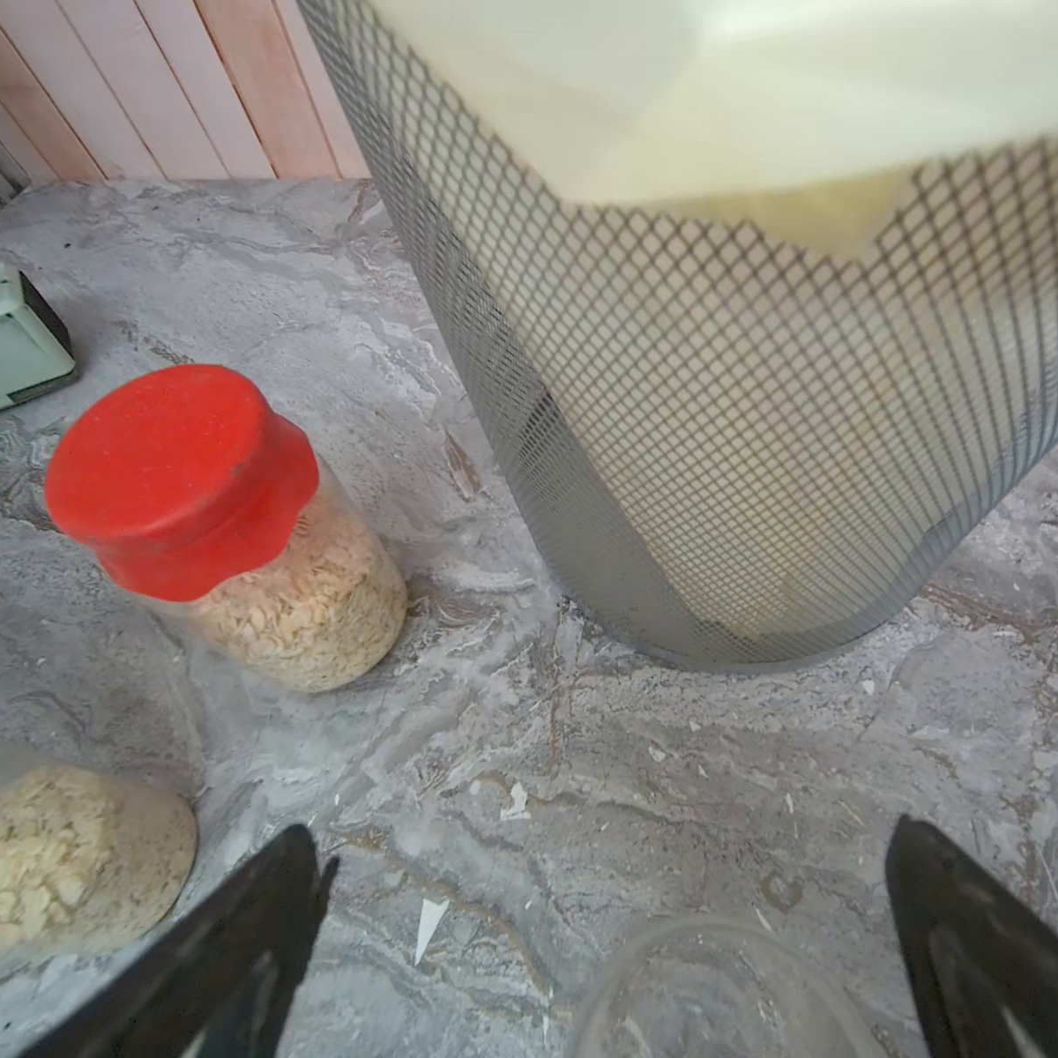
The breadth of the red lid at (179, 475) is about 7.3 centimetres.
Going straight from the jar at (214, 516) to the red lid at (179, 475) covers 1.6 centimetres.
